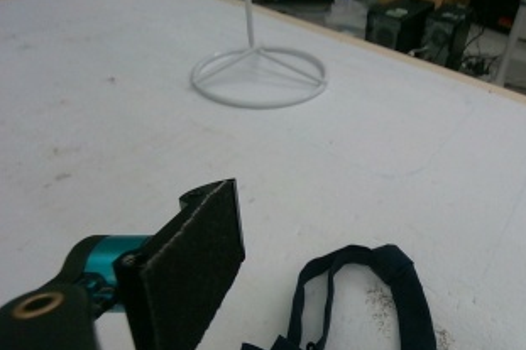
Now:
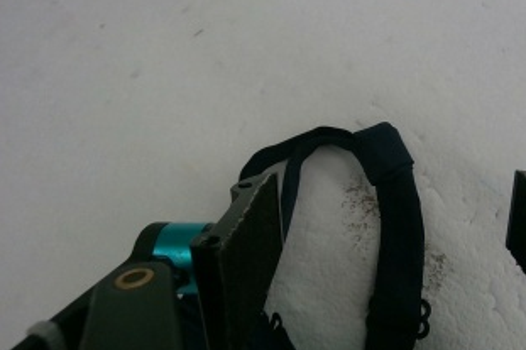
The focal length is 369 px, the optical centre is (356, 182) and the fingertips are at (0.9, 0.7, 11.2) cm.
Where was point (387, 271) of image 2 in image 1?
[408, 340]
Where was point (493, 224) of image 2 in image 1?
[472, 306]
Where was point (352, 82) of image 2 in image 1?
[360, 226]
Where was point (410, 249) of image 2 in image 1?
[421, 319]
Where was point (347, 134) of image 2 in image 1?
[367, 250]
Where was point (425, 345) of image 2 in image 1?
out of view
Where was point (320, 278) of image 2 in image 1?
out of view
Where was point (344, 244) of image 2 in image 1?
[371, 328]
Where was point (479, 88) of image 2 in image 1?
[442, 226]
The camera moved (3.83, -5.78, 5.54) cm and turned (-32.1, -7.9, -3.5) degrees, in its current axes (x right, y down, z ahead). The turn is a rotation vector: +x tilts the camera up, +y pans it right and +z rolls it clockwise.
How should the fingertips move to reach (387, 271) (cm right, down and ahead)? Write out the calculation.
Same point in image 1: (408, 340)
Lens distortion: small
Without the rotation = (408, 340) rotated by (32.1, 7.9, 3.5) degrees = (454, 129)
Parallax in y = 129 - 271 = -142 px
Pixels from centre = 129 - 182 = -53 px
Depth = (focal length * move down - pixels from centre * move ahead) / parallax = (369 * (-5.78) - (-53) * 5.54) / (-142) = (-2132.82 - (-293.62)) / (-142) = -1839.2 / (-142) = 13.0 cm
Right of the camera = (x - centre x) * depth / focal length = (387 - 356) * 13.0 / 369 = 1.1 cm
Down from the camera = (y - centre y) * depth / focal length = (271 - 182) * 13.0 / 369 = 3.1 cm
From the fingertips = (right, down, depth) - fingertips = (1.1, 3.1, 13.0) - (0.9, 0.7, 11.2) = (0.2, 2.4, 1.8) cm
Between the fingers? no
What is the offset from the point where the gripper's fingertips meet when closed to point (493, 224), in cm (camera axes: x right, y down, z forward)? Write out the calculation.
Same point in image 1: (472, 306)
Lens distortion: small
Without the rotation = (472, 306) rotated by (32.1, 7.9, 3.5) degrees = (526, 103)
Parallax in y = 103 - 224 = -121 px
Pixels from centre = 103 - 182 = -79 px
Depth = (focal length * move down - pixels from centre * move ahead) / parallax = (369 * (-5.78) - (-79) * 5.54) / (-121) = (-2132.82 - (-437.66)) / (-121) = -1695.16 / (-121) = 14.0 cm
Right of the camera = (x - centre x) * depth / focal length = (493 - 356) * 14.0 / 369 = 5.2 cm
Down from the camera = (y - centre y) * depth / focal length = (224 - 182) * 14.0 / 369 = 1.6 cm
From the fingertips = (right, down, depth) - fingertips = (5.2, 1.6, 14.0) - (0.9, 0.7, 11.2) = (4.3, 0.9, 2.8) cm
Between the fingers? no
